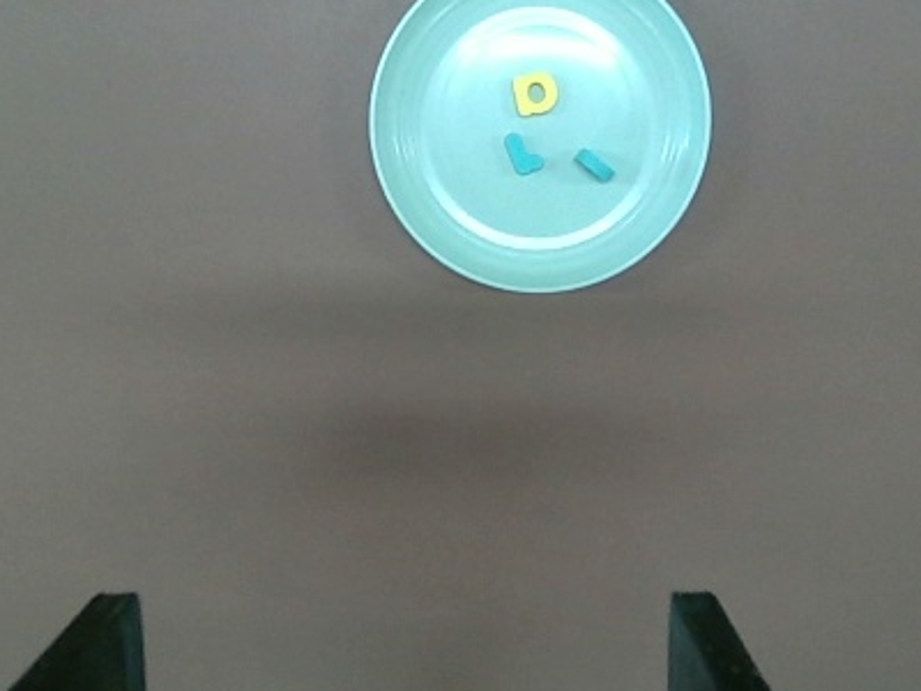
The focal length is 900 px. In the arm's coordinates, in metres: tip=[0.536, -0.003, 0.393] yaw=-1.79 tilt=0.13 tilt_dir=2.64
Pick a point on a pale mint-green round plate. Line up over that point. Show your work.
Pale mint-green round plate: at (516, 224)
Spot straight below the gripper: (471, 240)
Gap right in the picture: about 0.027 m
Gap up in the picture: about 0.009 m
Picture right, in the arm's axes = (cos(yaw), sin(yaw)) = (cos(-1.79), sin(-1.79)) = (-0.217, -0.976)
Picture up, in the arm's axes = (-sin(yaw), cos(yaw)) = (0.976, -0.217)
Move = gap right * picture right + gap up * picture up = 0.027 * (-0.217, -0.976) + 0.009 * (0.976, -0.217) = (0.003, -0.028) m
Target = tip + move = (0.536, -0.003) + (0.003, -0.028) = (0.539, -0.031) m
Length of the move = sqrt(0.003^2 + (-0.028)^2) = 0.028 m
Lined up to begin with (within 0.02 m)? 0.028 >= 0.02, so no
